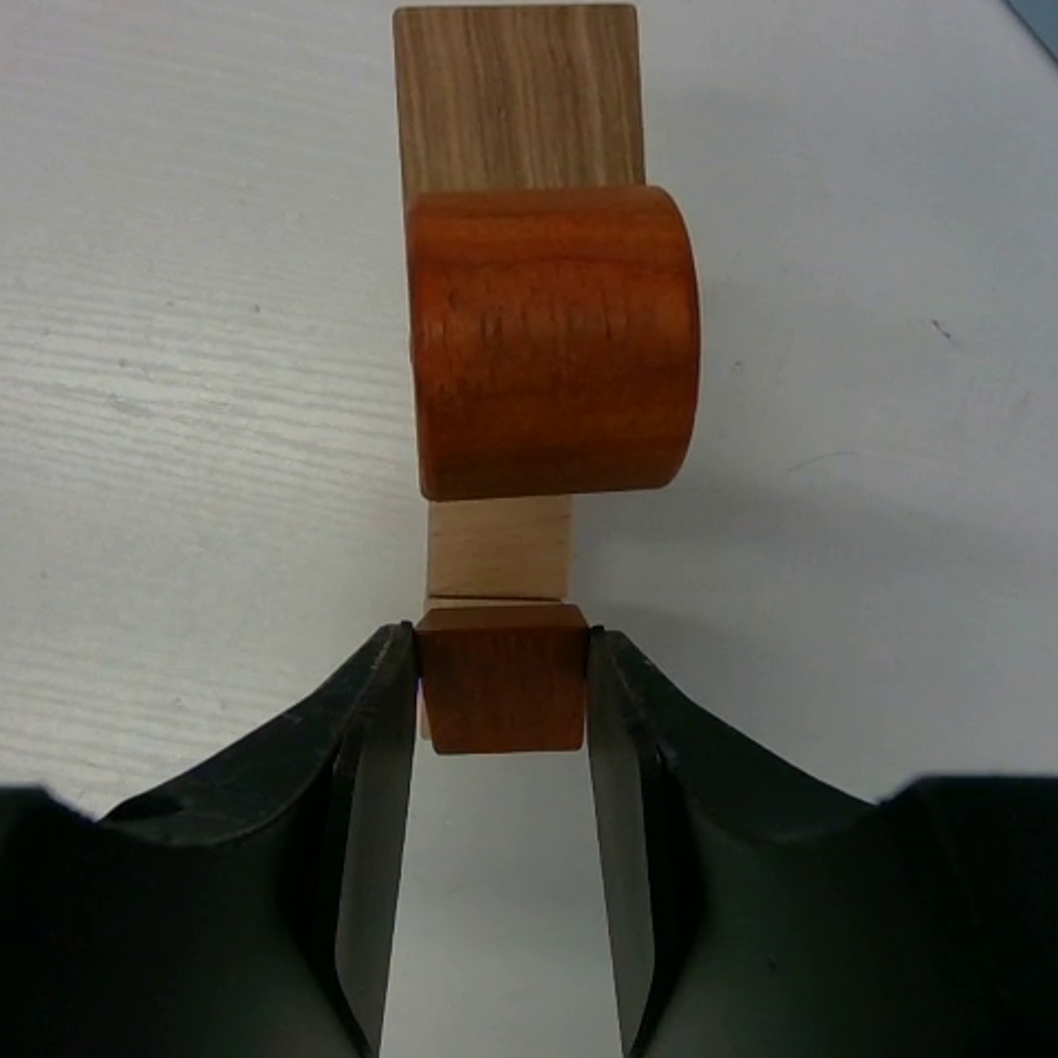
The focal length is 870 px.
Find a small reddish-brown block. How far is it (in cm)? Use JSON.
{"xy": [503, 666], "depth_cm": 15.4}
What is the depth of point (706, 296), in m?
0.211
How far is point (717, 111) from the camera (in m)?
0.209
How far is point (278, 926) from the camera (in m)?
0.063
